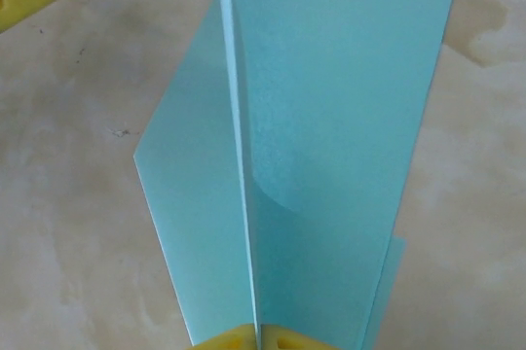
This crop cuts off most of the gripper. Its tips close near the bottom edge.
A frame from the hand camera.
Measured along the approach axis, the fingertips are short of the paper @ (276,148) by 0.057 meters.
